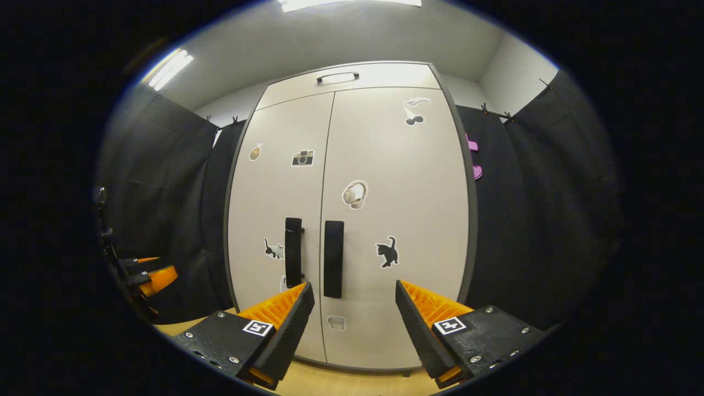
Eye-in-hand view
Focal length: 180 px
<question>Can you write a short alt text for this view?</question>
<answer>A robot gripper with orange-lined fingers faces a pale two-door cabinet decorated with stickers.</answer>
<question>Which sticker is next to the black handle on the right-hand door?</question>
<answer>A black cat sticker is to the right of that handle.</answer>
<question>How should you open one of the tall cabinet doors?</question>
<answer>Grip its black handle and pull gently.</answer>
<question>how far away is point (263,147) from the camera in this shot
Tell me briefly.</question>
<answer>It's 372 mm away.</answer>
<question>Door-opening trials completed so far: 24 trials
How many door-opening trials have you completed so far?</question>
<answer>24 trials</answer>
